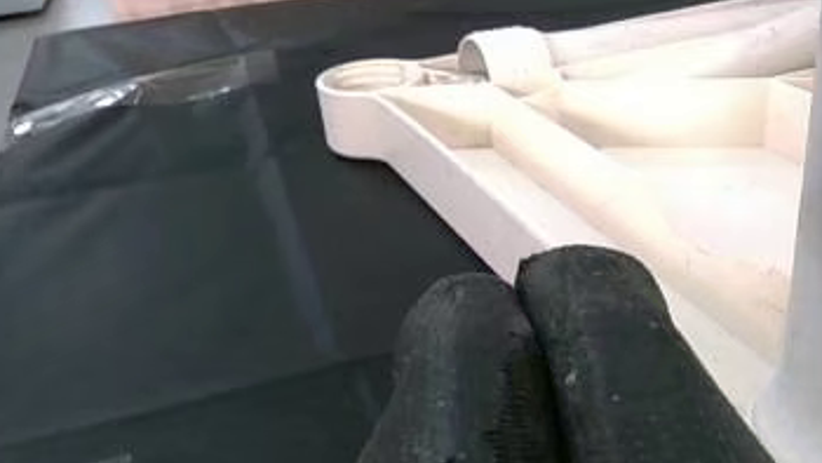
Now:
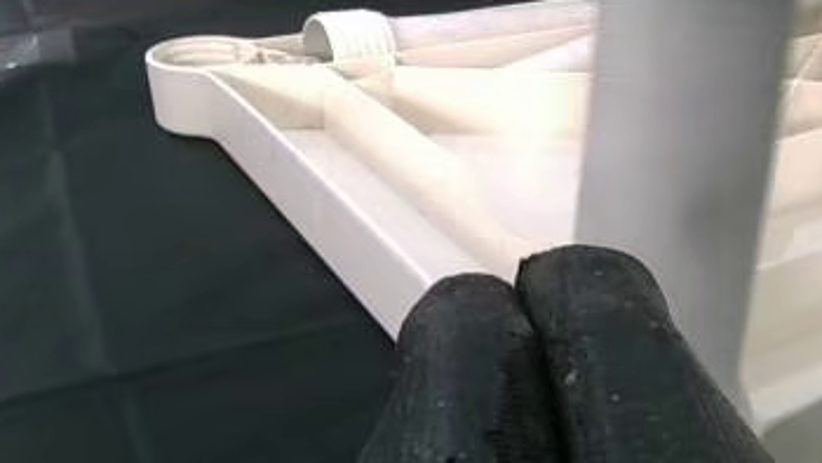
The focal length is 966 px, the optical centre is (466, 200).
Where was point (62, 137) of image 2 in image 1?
[275, 150]
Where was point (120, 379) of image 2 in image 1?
[355, 366]
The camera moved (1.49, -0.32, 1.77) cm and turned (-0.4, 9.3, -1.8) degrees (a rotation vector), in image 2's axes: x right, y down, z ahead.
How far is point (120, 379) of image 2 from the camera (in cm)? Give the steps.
Match in image 1: (355, 366)
Lens distortion: small
Without the rotation = (355, 366) rotated by (0.4, -9.3, 1.8) degrees = (187, 358)
Parallax in x = 187 - 120 = 67 px
Pixels from centre = 187 - 466 = -279 px
Depth = (focal length * move right - pixels from centre * move ahead) / parallax = (966 * 1.49 - (-279) * 1.77) / 67 = (1439.34 - (-493.83)) / 67 = 1933.17 / 67 = 28.9 cm
